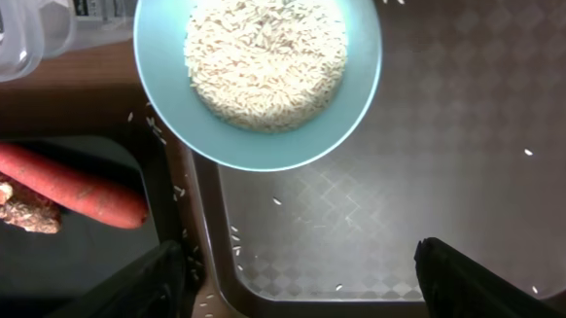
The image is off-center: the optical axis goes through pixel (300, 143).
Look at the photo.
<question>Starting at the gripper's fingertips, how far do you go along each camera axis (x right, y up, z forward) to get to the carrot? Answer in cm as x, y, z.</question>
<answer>(-14.5, 0.0, 11.7)</answer>
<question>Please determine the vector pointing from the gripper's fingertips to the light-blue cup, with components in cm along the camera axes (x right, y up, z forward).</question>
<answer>(-2.8, 2.9, 8.7)</answer>
